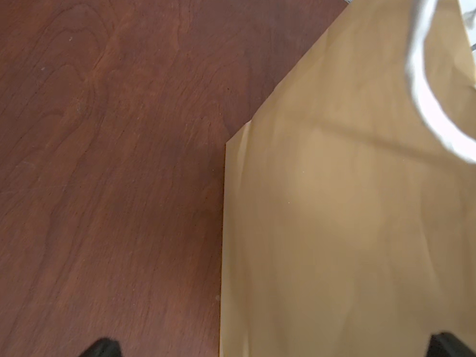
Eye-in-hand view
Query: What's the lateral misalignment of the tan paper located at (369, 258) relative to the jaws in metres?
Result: Right by 0.043 m.
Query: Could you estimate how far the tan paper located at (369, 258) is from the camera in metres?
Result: 0.152 m.
